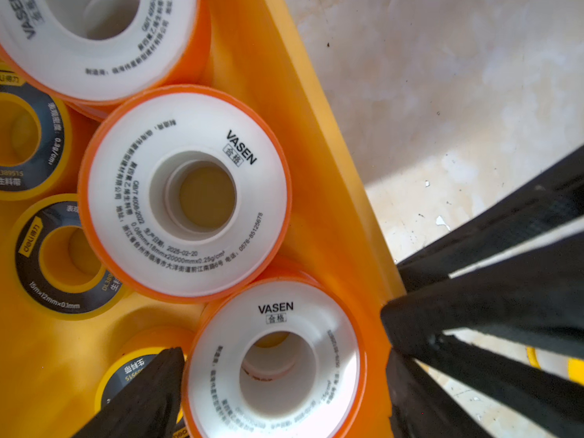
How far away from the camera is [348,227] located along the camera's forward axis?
0.099 meters

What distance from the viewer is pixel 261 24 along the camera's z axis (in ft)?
0.288

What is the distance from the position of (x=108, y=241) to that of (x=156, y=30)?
0.218 ft

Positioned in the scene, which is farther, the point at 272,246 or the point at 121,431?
the point at 272,246

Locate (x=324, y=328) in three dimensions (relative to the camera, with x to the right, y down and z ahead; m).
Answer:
(0.012, 0.039, 0.102)

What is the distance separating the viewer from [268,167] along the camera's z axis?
0.094 meters

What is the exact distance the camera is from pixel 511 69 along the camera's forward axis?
166 mm

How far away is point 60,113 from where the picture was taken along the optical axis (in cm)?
10.6

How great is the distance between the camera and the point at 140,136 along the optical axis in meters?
0.085

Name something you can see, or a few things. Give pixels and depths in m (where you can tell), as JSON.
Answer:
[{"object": "storage box", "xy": [307, 152]}, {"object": "orange sealing tape roll", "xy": [274, 402], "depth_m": 0.102}]

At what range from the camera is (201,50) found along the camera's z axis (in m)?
0.096

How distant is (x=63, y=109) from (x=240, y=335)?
0.114 m

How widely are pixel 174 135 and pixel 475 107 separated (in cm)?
17.2

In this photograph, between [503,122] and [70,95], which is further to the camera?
[503,122]

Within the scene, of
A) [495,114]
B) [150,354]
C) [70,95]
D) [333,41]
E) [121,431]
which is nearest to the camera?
[121,431]

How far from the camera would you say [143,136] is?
0.279ft

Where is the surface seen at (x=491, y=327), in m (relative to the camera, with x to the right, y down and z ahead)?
(0.049, 0.025, 0.068)

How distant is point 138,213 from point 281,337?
3.04 inches
